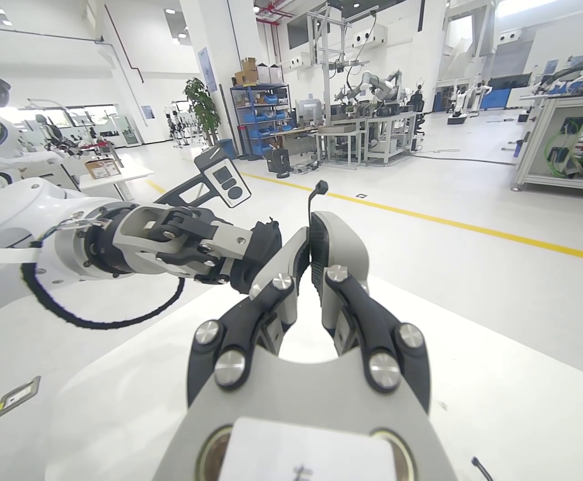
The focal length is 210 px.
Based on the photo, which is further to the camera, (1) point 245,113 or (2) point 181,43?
(2) point 181,43

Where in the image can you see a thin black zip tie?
[322, 187]

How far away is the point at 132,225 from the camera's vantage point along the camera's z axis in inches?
6.12

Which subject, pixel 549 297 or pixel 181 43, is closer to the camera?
pixel 549 297

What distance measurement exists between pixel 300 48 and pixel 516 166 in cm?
660.7

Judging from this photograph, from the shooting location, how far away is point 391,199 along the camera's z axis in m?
2.521

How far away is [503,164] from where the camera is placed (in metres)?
3.165

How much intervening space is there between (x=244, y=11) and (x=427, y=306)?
6738mm

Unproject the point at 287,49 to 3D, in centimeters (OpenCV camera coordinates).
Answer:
(-70.0, -569.3, 656.8)

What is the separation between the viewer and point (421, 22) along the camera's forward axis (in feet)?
18.335

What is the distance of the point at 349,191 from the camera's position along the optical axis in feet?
9.404

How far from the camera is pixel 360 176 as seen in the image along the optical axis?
334.8 cm

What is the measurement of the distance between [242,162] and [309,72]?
3.686 meters

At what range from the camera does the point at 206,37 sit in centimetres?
429.0

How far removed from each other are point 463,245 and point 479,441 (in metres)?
1.731

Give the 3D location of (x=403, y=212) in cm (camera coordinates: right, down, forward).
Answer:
(103.4, -13.4, 221.1)

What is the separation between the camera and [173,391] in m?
0.343
